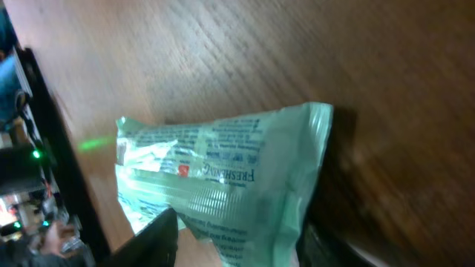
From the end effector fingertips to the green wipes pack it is 0.9 inches.
